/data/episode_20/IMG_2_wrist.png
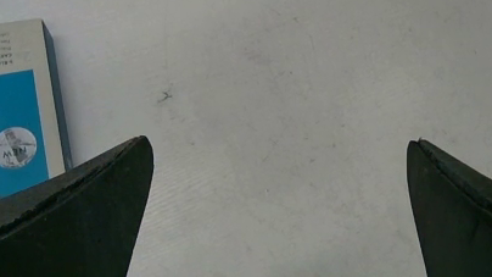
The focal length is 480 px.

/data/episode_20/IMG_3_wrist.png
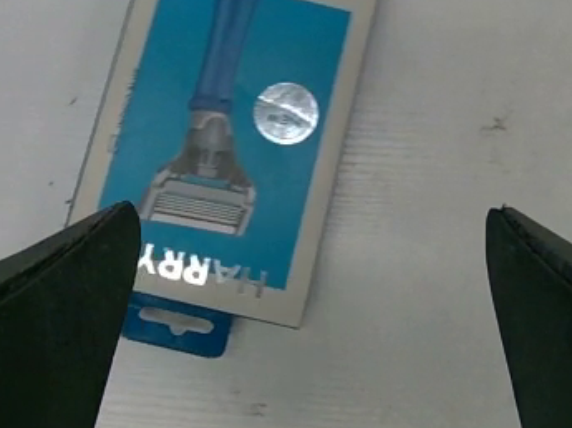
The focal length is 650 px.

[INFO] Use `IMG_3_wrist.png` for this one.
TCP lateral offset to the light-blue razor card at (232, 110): 4.4 centimetres left.
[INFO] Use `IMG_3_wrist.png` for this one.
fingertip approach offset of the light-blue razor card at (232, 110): 11.8 centimetres.
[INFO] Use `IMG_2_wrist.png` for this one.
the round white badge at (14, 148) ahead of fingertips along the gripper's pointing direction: 9.0 centimetres.
